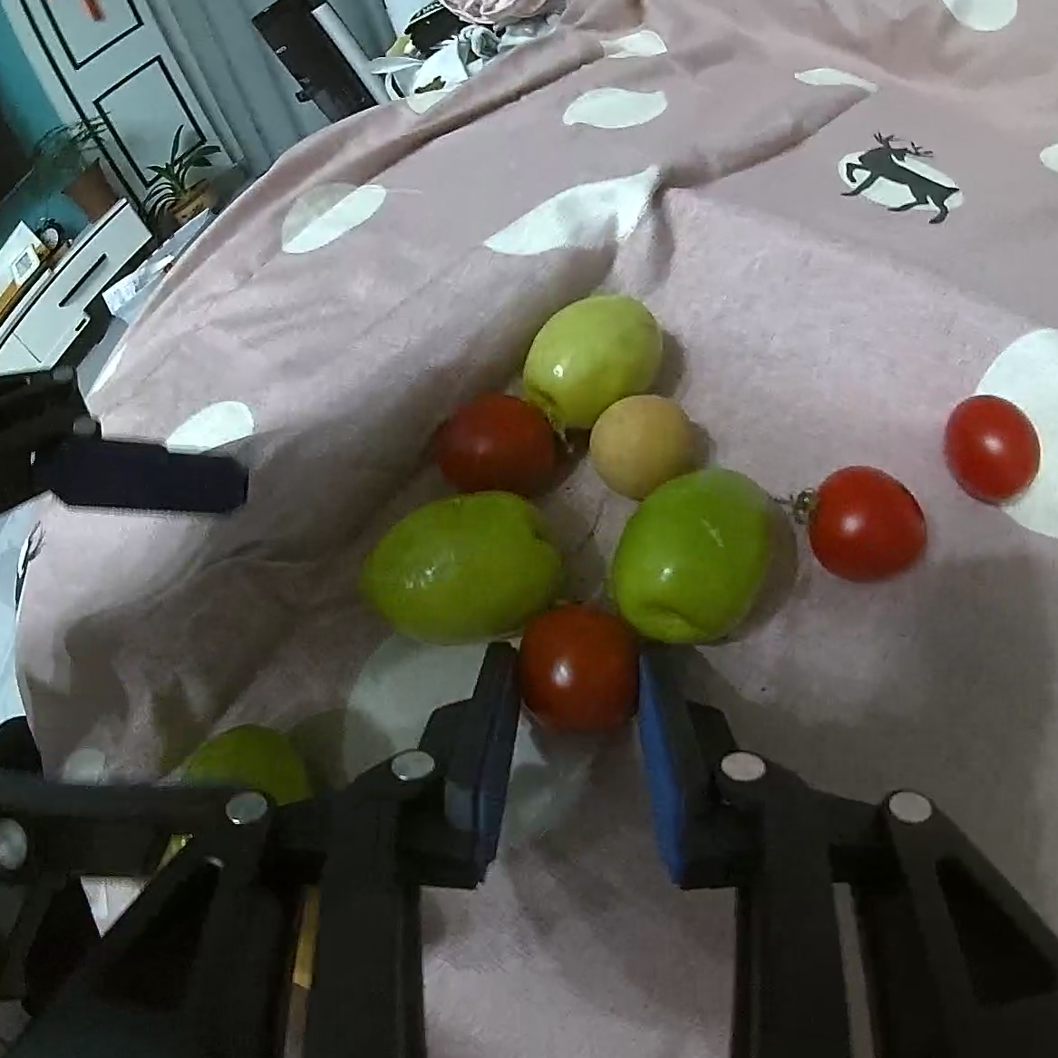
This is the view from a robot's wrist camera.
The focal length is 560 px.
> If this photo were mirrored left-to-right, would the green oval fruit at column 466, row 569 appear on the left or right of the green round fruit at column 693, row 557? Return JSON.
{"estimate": "right"}
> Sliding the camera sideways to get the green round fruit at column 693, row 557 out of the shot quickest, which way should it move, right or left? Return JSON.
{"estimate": "left"}
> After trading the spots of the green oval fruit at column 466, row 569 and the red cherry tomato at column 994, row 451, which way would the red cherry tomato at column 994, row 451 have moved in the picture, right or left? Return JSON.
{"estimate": "left"}
